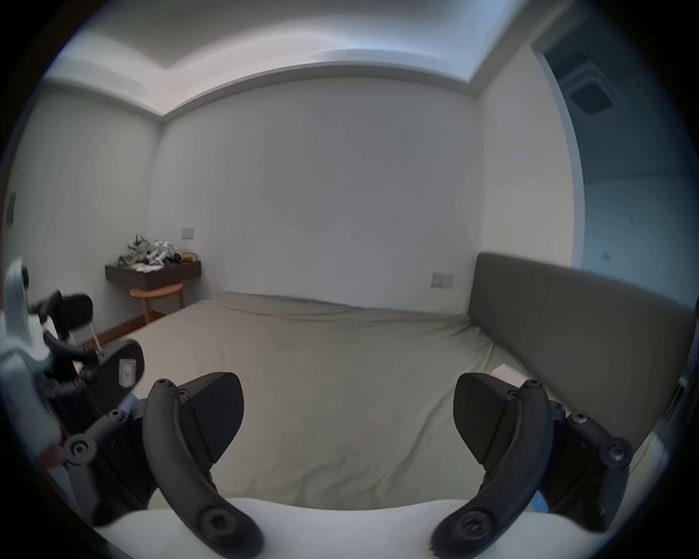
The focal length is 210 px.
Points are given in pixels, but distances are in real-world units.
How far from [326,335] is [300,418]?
0.541m

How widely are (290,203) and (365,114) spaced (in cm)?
88.9

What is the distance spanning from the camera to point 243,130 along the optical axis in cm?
128.3

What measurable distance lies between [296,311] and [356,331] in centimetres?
42.8

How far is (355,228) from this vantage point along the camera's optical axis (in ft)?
4.602

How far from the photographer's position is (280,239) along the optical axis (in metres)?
1.449

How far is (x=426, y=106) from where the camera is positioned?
1165 mm

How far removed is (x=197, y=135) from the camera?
128.7 centimetres

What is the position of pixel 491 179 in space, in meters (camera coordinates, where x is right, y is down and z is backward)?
(1.034, -0.728, -1.161)

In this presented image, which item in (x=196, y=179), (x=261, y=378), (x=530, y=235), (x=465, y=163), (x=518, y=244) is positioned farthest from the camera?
(x=196, y=179)

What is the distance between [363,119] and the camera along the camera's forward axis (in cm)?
123.1

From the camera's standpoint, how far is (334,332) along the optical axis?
42.19 inches

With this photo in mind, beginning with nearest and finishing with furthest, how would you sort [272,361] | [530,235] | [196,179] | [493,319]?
[272,361], [530,235], [493,319], [196,179]

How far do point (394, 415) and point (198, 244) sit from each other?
1908mm

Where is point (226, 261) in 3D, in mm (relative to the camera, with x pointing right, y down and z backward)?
(-1017, -154, -1511)

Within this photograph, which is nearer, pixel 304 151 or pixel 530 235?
pixel 530 235

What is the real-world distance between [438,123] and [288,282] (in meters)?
1.699

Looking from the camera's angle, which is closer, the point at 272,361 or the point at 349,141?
the point at 272,361

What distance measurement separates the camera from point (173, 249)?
4.111 feet

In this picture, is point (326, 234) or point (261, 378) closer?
point (261, 378)

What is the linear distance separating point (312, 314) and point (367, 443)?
0.913 metres

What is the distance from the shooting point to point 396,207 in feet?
4.451

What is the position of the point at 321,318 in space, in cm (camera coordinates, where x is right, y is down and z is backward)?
(-17.4, 23.5, -123.8)
